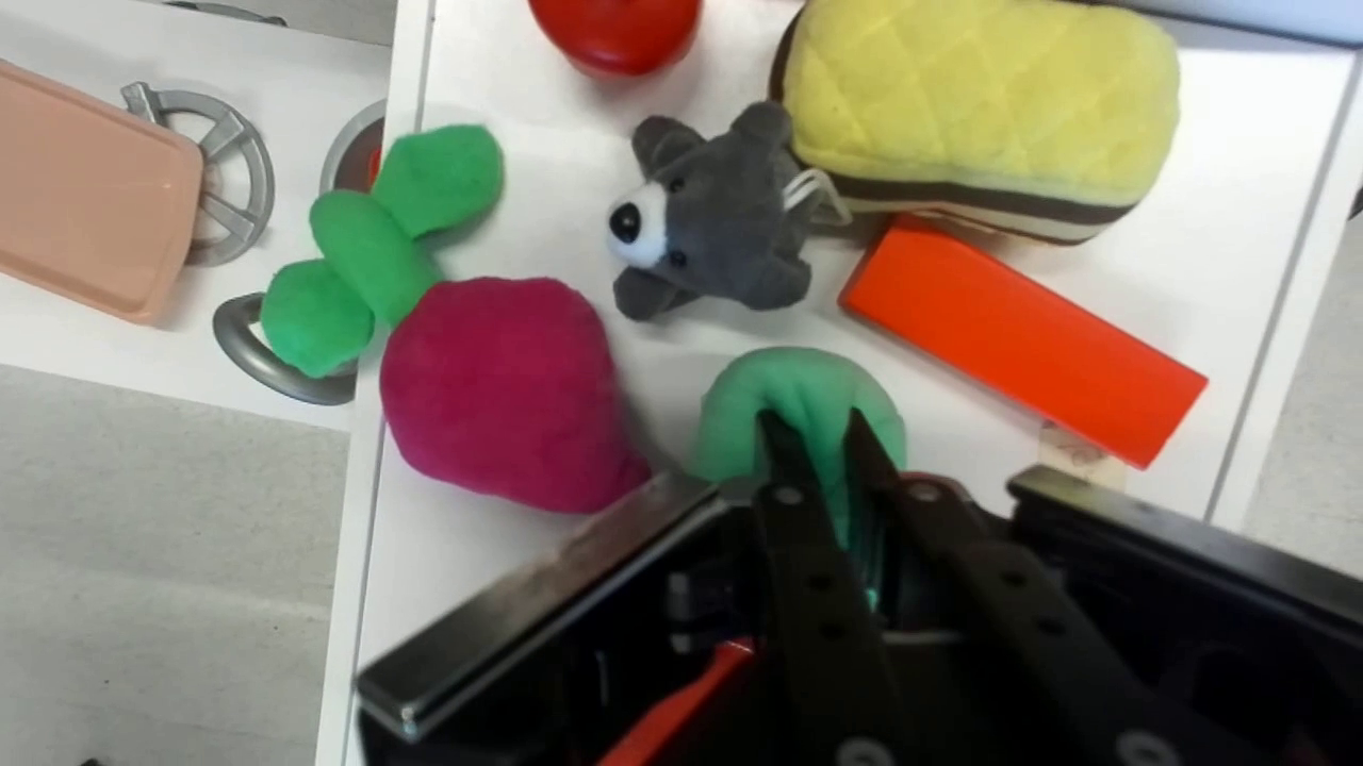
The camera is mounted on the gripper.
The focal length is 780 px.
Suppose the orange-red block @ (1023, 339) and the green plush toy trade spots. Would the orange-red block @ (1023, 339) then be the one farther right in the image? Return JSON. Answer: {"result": "no"}
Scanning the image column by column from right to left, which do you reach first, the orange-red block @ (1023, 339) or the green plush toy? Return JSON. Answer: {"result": "the orange-red block"}
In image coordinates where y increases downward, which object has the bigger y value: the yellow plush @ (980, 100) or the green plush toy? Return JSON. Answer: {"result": "the green plush toy"}
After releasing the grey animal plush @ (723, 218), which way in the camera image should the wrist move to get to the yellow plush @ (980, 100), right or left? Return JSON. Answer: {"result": "right"}
